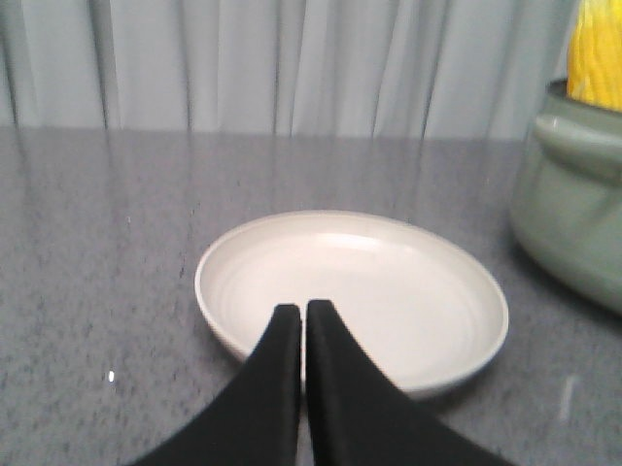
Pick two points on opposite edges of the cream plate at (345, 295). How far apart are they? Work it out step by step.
True span ≈ 19.2 cm
Opposite edges: (199, 263), (506, 330)
Apparent span = √((506 − 199)² + (330 − 263)²) = 314 px
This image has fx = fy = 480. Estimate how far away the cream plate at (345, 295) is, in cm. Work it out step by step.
Distance = focal length × true span / apparent span = 480 × 19.2 / 314 = 29.4 cm
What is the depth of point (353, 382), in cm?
8.0
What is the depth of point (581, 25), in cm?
38.1
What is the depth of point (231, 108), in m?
0.727
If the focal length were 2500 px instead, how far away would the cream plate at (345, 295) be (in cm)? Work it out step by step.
Distance = focal length × true span / apparent span = 2500 × 19.2 / 314 = 152.9 cm
